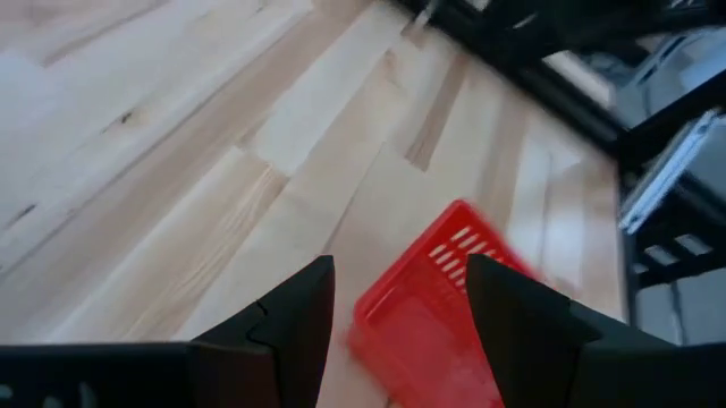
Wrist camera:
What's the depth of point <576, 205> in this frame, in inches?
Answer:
Approx. 15.3 inches
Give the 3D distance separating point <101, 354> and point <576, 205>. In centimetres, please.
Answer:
Approx. 43.5 centimetres
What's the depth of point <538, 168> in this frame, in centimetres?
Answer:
Approx. 39.1 centimetres
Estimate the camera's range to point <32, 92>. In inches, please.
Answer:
Approx. 8.2 inches
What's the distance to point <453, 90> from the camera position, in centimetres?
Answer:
Approx. 39.1 centimetres
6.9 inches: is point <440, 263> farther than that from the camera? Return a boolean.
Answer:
True
